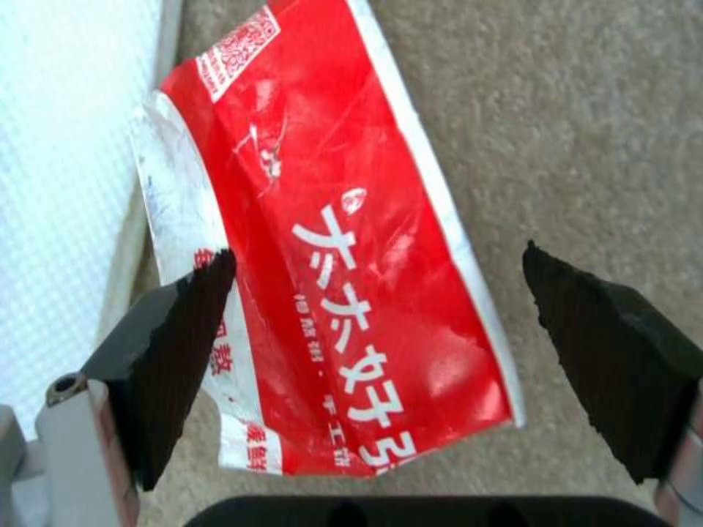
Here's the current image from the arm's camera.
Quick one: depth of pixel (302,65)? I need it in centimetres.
12.9 centimetres
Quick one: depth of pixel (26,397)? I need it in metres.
0.131 metres
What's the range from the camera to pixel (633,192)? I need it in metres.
0.152 metres
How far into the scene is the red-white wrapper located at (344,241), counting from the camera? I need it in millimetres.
124 millimetres
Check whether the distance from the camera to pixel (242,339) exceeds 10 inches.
No
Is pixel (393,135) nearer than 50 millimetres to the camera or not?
No
